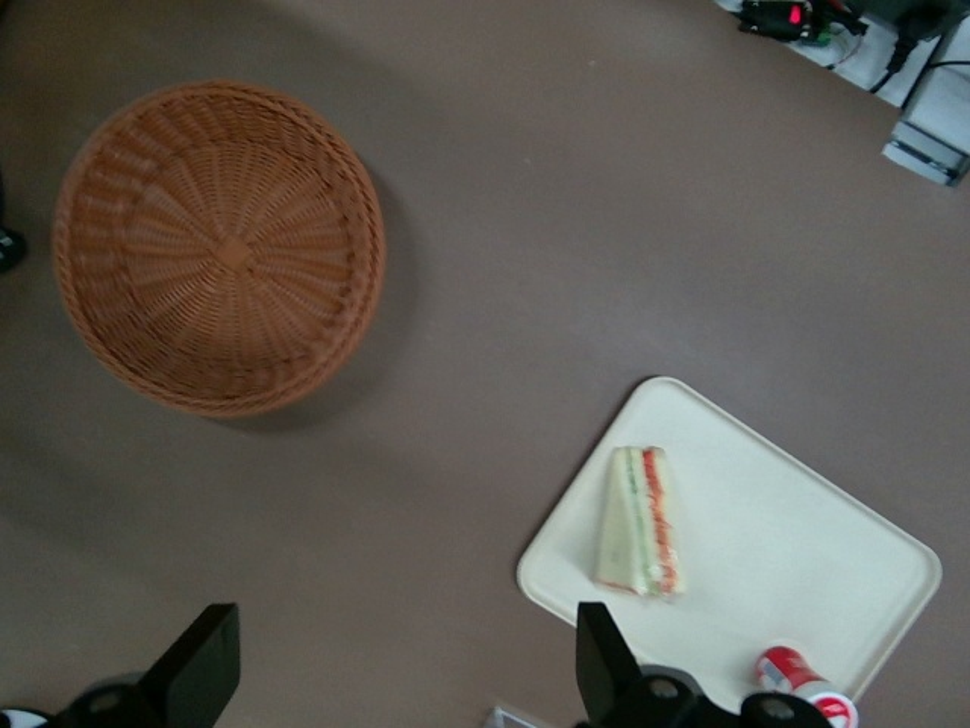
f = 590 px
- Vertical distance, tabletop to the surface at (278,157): 16 millimetres
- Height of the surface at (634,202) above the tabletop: 0 millimetres
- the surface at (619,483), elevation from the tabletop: 24 millimetres
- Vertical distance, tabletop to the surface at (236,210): 18 millimetres
